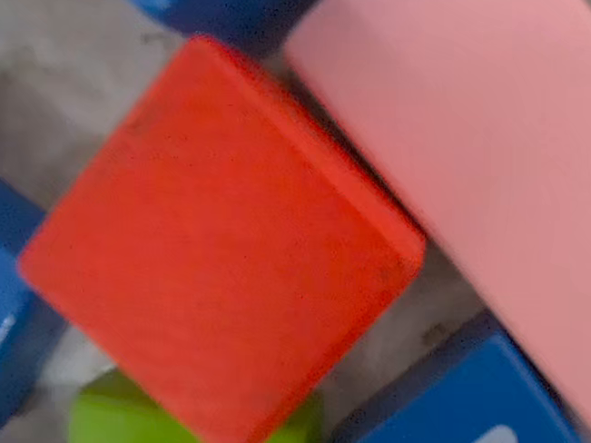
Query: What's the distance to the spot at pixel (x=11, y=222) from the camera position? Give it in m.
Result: 0.088 meters.
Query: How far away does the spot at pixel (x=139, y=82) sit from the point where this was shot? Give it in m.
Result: 0.093 meters.
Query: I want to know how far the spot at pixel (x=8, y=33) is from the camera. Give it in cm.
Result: 9.6 centimeters.
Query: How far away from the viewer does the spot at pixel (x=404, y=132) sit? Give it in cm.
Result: 7.0 centimeters.
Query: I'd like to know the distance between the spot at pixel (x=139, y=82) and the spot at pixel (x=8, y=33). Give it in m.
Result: 0.018 meters.
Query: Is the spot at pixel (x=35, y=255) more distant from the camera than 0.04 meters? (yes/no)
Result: Yes.
